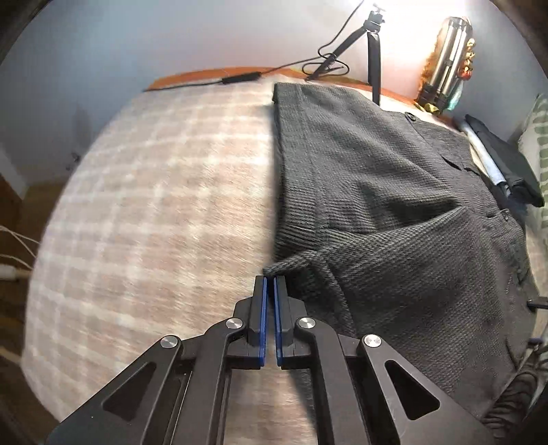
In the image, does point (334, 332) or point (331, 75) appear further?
point (331, 75)

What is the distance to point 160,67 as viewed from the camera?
1.084 ft

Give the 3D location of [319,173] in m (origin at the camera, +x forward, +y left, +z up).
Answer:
(0.161, -0.039, 0.042)

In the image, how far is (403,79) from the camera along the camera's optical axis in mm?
335

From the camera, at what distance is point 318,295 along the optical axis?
117mm

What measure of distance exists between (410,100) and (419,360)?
53.6cm

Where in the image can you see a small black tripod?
[370, 45]

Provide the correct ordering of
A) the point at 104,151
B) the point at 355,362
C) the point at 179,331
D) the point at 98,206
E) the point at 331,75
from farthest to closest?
1. the point at 331,75
2. the point at 104,151
3. the point at 98,206
4. the point at 179,331
5. the point at 355,362

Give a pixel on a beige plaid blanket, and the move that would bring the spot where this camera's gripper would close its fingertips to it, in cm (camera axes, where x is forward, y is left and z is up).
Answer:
(154, 192), offset (3.5, 10.2, 6.5)

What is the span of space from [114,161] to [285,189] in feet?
0.666

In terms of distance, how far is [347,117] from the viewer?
0.672 feet

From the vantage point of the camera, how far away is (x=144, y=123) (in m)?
0.229

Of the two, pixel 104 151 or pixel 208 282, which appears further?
pixel 104 151

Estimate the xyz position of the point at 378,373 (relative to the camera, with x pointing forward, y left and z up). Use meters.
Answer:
(0.048, -0.034, -0.047)

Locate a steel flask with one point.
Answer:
[449,58]

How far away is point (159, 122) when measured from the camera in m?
0.227

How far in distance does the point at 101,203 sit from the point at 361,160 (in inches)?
9.93

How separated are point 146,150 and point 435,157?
338mm

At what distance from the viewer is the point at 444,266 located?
0.347 feet

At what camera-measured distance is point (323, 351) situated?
6.1 centimetres
